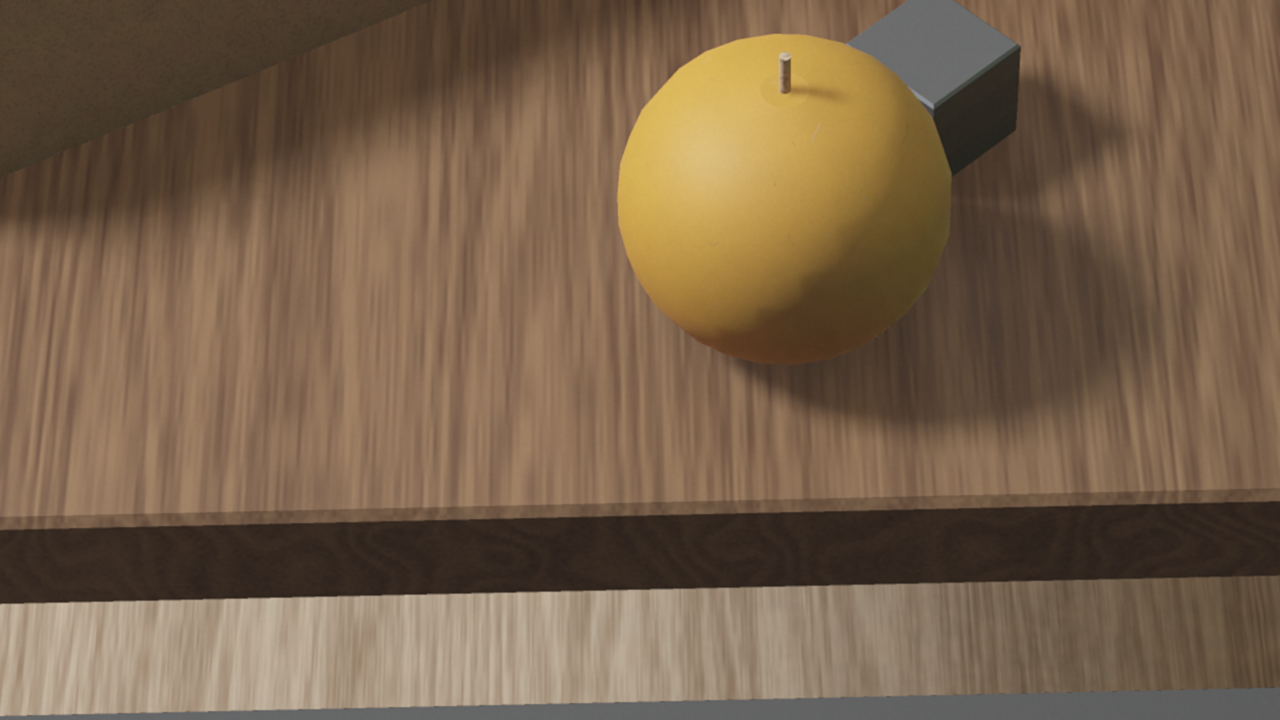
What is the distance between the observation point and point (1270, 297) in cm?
100.5

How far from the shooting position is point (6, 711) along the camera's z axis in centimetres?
185.2

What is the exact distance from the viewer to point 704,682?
6.082 feet

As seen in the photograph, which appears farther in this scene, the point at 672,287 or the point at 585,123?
the point at 585,123

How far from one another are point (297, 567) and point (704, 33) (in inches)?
6.85

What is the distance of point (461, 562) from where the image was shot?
3.218ft

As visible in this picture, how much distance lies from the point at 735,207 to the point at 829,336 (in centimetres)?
3.8

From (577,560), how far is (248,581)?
0.239 ft

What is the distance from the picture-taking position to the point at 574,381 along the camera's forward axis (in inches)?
39.08

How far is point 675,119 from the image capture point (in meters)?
0.96

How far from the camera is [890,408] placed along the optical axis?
0.98 metres

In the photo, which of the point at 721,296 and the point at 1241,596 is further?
the point at 1241,596

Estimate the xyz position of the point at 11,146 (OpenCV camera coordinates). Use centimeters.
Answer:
(-14.5, -4.9, 103.3)

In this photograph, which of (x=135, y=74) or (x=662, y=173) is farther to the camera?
(x=135, y=74)

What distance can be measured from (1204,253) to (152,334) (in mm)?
239

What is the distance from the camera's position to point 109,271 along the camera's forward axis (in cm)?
101.8

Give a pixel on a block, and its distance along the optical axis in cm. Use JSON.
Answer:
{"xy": [951, 72], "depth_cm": 101.3}

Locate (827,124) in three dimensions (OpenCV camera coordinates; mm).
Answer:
(40, -50, 951)
